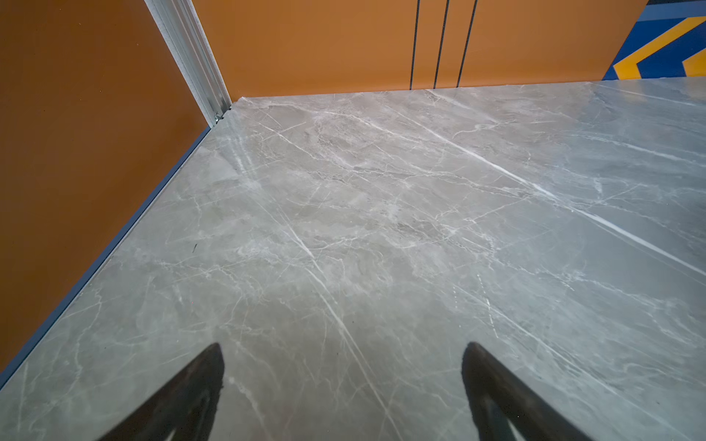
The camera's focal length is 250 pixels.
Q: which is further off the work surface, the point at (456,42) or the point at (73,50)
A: The point at (73,50).
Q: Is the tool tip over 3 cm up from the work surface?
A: Yep.
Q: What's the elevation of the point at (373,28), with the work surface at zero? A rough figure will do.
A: 8 cm.
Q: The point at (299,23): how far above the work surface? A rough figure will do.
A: 9 cm.
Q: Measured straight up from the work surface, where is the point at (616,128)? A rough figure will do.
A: 0 cm.
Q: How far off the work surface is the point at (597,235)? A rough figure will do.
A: 0 cm.
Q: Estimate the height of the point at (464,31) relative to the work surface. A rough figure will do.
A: 6 cm.
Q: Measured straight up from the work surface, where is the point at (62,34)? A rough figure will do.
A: 13 cm.
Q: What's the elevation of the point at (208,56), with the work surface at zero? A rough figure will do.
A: 6 cm.
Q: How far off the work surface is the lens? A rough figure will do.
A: 17 cm.
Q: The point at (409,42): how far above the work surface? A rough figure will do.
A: 6 cm.
